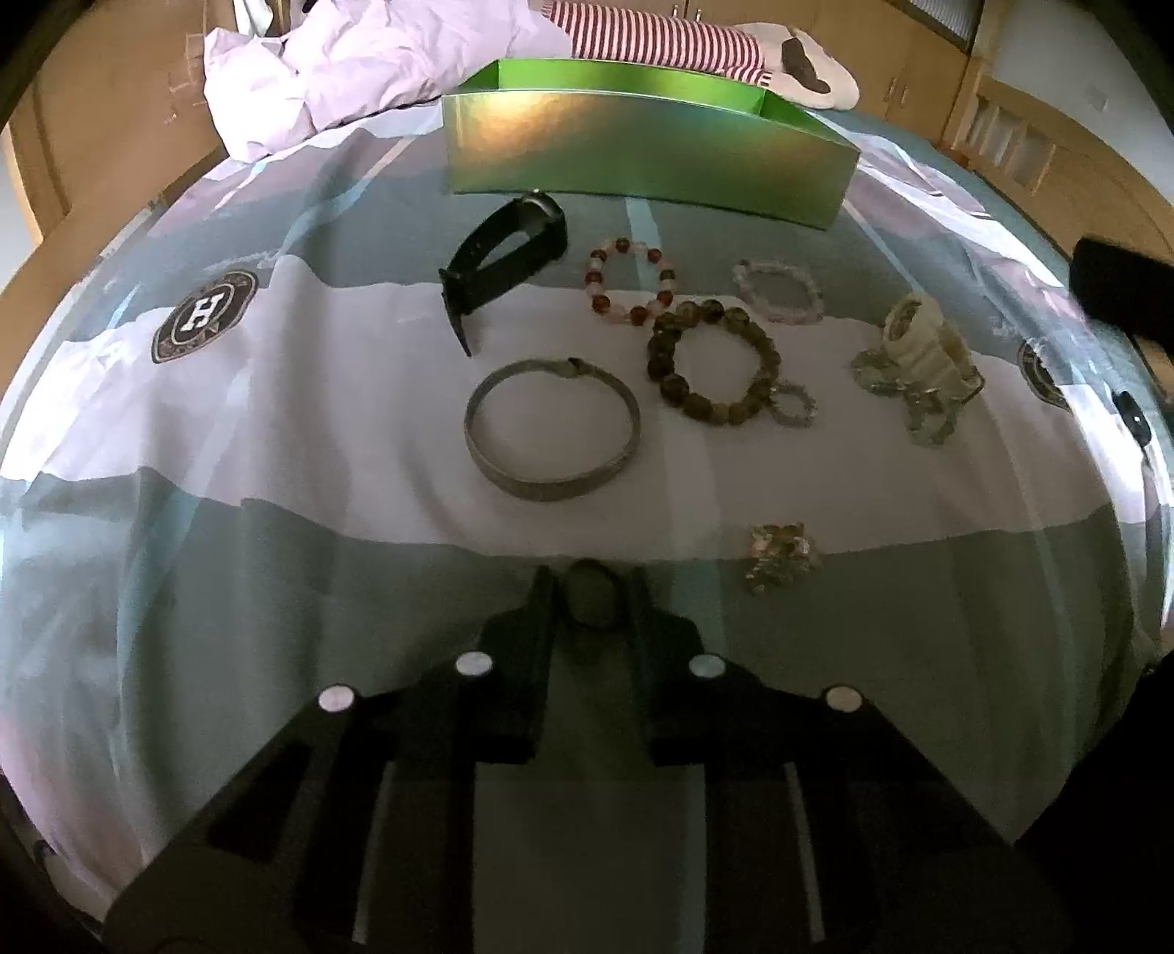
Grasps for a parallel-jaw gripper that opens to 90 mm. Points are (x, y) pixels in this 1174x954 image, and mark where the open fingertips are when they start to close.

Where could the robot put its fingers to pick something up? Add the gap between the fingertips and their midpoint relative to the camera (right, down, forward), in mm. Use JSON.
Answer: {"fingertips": [[444, 255], [536, 283]], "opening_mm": 55, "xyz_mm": [-47, -93, 194]}

